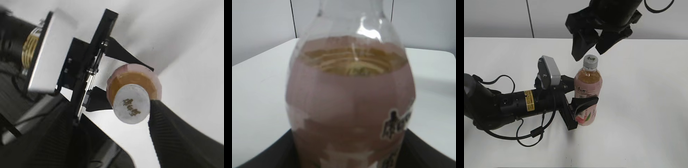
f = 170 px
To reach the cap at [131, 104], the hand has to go right.
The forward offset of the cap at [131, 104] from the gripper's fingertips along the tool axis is 1 centimeter.
